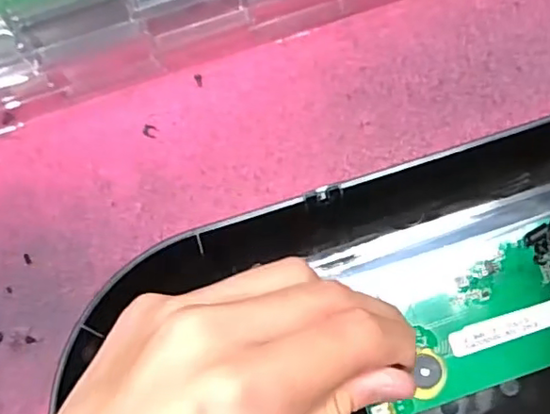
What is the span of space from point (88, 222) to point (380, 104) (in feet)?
0.50

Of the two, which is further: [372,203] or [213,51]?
[213,51]

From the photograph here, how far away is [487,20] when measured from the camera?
29.7 centimetres

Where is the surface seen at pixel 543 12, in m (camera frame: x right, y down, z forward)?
(0.138, -0.099, 0.296)

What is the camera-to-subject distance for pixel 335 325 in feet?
0.55

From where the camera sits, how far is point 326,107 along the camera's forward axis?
29.2 centimetres

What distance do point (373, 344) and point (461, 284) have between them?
99mm

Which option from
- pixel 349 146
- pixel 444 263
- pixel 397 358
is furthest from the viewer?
pixel 349 146

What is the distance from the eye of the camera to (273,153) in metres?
0.29

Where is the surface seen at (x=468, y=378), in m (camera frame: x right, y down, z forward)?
(0.083, 0.073, 0.241)

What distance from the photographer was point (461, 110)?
0.28 metres

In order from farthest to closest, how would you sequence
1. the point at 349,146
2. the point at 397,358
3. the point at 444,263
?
the point at 349,146 > the point at 444,263 > the point at 397,358

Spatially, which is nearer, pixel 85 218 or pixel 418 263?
pixel 418 263

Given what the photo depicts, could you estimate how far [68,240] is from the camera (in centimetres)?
28.7

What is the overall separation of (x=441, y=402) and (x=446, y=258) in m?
0.06

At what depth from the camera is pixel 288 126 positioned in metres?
0.29

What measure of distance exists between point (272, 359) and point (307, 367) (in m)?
0.01

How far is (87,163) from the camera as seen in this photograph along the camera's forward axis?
0.970 ft

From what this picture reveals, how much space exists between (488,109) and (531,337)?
0.368 ft

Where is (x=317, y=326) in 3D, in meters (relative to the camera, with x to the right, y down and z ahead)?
(0.013, 0.035, 0.167)

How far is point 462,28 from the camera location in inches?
11.69

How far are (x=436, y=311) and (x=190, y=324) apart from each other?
12.8 centimetres

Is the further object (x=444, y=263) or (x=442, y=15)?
(x=442, y=15)
